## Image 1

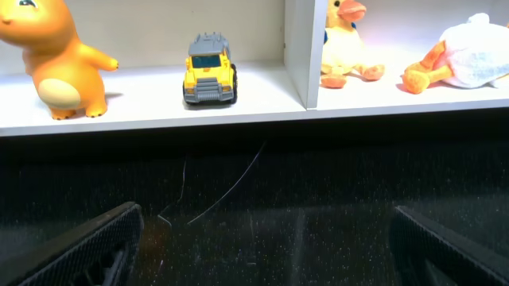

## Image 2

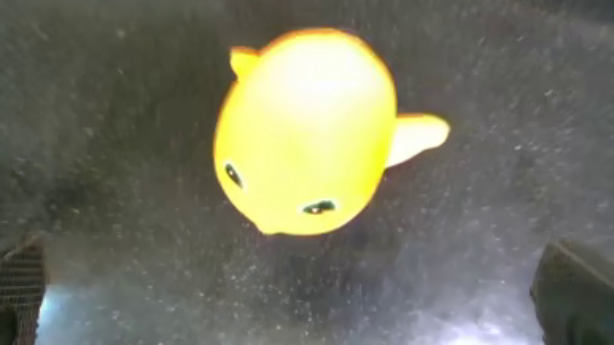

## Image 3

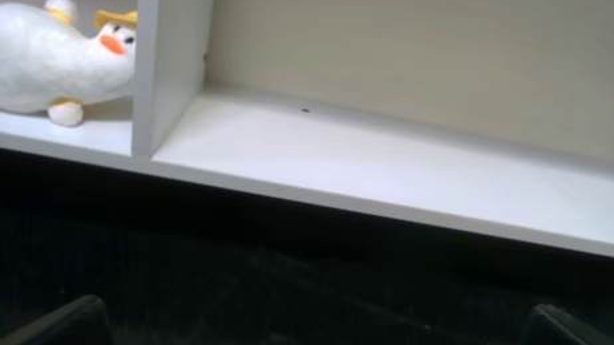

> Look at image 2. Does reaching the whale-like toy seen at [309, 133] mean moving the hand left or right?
right
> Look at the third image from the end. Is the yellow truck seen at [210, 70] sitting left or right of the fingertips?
left
